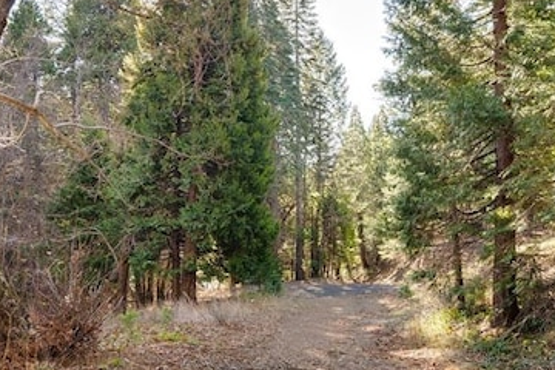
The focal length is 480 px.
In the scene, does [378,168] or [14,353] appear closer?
[14,353]

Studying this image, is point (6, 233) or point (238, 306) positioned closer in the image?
point (238, 306)

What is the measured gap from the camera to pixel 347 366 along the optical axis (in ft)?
21.5

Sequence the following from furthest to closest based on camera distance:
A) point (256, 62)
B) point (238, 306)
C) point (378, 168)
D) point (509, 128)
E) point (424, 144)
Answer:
point (378, 168) > point (256, 62) > point (238, 306) > point (424, 144) > point (509, 128)

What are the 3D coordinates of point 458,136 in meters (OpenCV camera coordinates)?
(3.38, -0.90, 8.75)

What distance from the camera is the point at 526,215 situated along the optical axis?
24.9ft

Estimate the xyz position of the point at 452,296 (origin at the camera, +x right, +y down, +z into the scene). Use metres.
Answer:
(4.02, 2.56, 10.64)

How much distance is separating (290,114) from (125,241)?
1235 cm

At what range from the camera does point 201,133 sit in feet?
43.1

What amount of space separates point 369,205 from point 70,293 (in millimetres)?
23923

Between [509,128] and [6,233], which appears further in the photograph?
[6,233]

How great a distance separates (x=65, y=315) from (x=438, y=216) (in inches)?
278

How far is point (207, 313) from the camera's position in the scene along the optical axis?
9.85 m

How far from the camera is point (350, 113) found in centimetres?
3990

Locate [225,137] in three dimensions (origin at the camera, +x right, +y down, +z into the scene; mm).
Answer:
(-1343, -1246, 13130)

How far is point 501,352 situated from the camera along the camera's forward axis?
7111mm

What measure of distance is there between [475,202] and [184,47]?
6025 mm

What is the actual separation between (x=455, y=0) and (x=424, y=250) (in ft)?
17.4

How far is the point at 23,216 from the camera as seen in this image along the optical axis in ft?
49.7

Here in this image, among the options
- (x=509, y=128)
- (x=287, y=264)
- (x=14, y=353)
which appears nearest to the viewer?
(x=14, y=353)

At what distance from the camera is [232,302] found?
1213 centimetres

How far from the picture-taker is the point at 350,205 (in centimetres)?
3697

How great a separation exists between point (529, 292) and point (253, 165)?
8.38 metres
